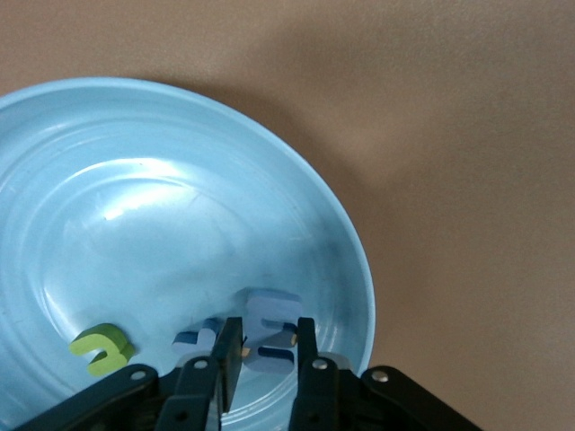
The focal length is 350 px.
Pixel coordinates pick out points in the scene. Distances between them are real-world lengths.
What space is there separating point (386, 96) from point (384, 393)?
0.361ft

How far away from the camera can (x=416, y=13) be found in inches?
5.23

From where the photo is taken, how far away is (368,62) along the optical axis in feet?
0.455

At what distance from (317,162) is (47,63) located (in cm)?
11.9

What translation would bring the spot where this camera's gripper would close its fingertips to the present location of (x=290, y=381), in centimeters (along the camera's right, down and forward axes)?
(1.0, 1.9, 1.0)

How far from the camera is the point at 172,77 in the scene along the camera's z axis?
0.142 metres

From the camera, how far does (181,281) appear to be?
6.55 inches

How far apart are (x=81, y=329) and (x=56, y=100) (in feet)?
0.378

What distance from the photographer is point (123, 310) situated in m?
0.172

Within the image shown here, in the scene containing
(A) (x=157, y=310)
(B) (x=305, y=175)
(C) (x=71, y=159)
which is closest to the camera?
(B) (x=305, y=175)

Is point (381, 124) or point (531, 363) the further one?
point (531, 363)

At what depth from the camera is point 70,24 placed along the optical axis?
13.7cm

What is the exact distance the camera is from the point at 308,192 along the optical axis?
13.6 cm

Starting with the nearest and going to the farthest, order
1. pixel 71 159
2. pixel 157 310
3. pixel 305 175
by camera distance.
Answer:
pixel 305 175 → pixel 71 159 → pixel 157 310

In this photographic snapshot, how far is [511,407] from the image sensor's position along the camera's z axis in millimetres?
192

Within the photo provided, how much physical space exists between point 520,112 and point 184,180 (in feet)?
0.474

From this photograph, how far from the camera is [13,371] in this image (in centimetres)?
17.6

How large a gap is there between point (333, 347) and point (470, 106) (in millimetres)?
122

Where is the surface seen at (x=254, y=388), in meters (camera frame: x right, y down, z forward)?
(-0.019, 0.089, 0.183)

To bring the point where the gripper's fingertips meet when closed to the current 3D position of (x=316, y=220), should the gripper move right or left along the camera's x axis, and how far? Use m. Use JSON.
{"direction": "right", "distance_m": 0.021}

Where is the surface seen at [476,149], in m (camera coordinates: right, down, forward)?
(0.080, -0.030, 0.148)

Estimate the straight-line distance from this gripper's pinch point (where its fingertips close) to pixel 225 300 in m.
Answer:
0.032

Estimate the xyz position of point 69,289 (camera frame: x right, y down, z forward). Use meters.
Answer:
(-0.108, 0.034, 0.169)

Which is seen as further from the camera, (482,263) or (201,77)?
(482,263)

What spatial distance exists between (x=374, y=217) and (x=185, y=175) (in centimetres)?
8.6

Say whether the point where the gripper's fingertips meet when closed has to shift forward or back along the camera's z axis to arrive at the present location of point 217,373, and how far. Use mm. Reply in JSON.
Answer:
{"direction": "back", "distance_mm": 50}

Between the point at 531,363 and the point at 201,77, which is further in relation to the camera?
the point at 531,363
